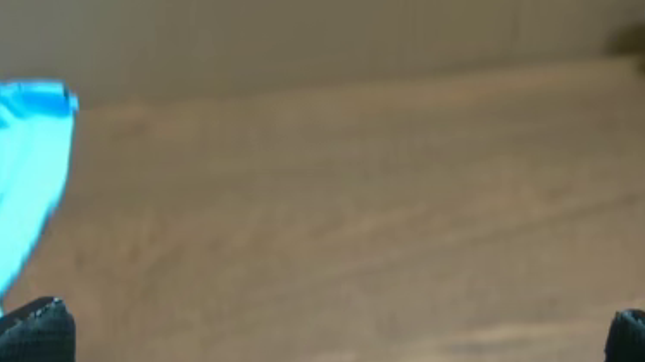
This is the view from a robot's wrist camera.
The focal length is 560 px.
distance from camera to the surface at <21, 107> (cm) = 55
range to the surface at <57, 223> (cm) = 43
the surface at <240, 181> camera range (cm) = 47
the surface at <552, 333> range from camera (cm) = 32
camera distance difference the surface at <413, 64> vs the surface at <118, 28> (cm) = 9
